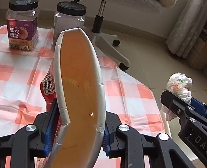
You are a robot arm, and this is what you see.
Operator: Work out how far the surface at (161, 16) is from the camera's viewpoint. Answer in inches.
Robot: 50.5 inches.
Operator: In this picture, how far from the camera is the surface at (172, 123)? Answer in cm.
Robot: 55.0 centimetres.
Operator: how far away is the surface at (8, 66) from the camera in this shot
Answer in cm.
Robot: 31.7 centimetres.
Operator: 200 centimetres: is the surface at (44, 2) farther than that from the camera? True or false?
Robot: False.
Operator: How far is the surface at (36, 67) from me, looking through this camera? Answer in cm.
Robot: 34.8 centimetres.
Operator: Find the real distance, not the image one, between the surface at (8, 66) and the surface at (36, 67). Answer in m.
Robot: 0.090 metres.
